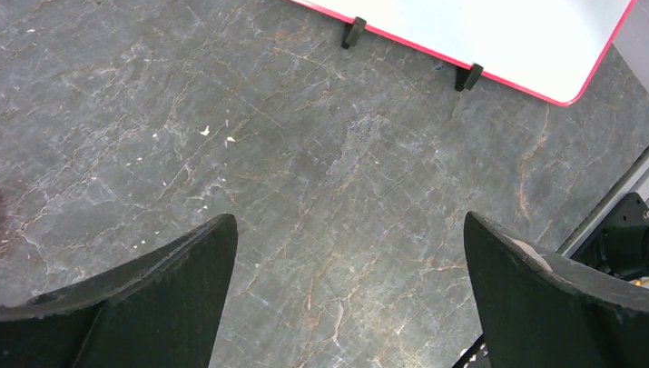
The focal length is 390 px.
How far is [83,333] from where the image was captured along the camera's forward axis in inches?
2.66

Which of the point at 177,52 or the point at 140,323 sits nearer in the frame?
the point at 140,323

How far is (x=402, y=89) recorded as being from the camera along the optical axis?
1.535 ft

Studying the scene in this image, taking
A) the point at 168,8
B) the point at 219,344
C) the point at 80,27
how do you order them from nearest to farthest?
1. the point at 219,344
2. the point at 80,27
3. the point at 168,8

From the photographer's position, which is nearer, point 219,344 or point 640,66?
point 219,344

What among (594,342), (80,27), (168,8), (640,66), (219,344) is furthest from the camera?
(640,66)

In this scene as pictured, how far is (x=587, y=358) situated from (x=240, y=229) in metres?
0.347

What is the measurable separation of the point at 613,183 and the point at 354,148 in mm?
391

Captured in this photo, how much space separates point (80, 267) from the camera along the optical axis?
1.158ft

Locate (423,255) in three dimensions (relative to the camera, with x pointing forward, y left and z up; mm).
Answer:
(433, -111, -80)

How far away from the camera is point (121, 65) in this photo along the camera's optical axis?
39.3cm

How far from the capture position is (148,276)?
9.0cm

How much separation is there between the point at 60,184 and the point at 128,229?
7.0 centimetres

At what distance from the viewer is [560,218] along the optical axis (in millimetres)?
490

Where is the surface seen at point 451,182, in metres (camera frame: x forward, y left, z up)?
(0.460, -0.153, 0.002)

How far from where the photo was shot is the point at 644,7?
55.8 cm

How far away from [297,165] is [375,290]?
0.154m

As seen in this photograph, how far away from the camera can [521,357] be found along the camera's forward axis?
96 millimetres

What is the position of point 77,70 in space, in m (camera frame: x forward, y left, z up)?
(0.383, 0.232, 0.107)

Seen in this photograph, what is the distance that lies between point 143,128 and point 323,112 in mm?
181

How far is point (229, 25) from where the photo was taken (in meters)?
0.428

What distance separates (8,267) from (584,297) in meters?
0.412
